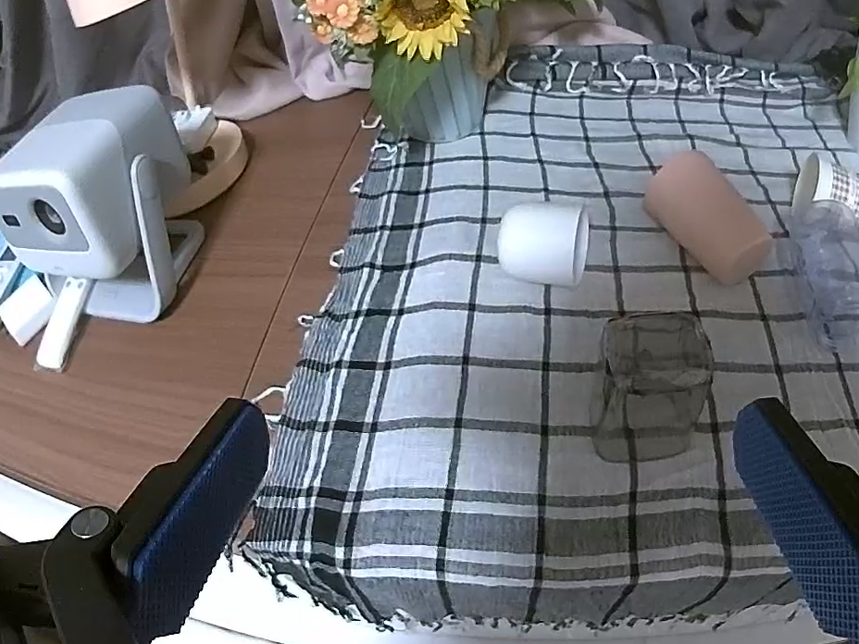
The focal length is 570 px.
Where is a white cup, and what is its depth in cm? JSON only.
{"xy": [543, 242], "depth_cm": 43.9}
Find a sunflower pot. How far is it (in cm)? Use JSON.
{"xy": [438, 20], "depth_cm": 48.3}
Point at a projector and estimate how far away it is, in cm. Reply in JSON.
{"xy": [77, 191], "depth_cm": 35.2}
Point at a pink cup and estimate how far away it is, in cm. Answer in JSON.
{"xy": [706, 215], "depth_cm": 45.3}
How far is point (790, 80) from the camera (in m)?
0.704
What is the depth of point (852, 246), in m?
0.405
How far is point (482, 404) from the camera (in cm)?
39.4
